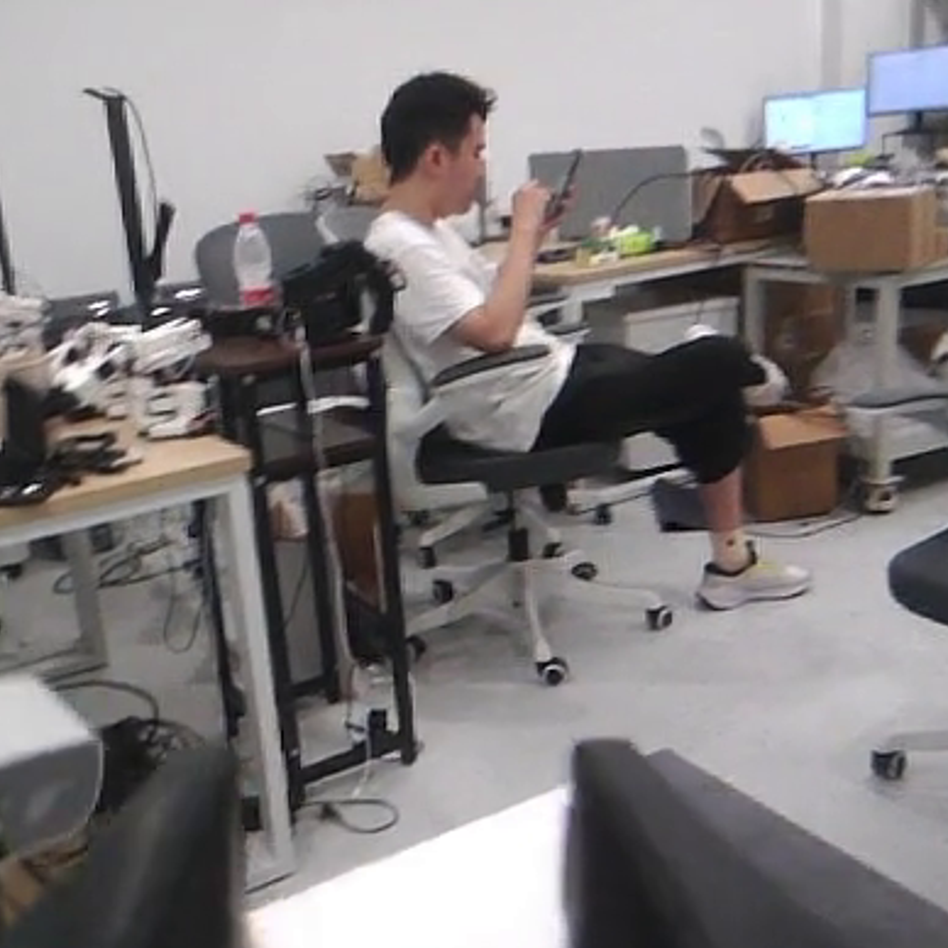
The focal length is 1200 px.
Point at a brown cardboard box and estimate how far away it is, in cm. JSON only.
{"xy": [795, 463], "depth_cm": 333.6}
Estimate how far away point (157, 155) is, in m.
4.400
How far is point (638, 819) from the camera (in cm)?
9.9
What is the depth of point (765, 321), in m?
3.728
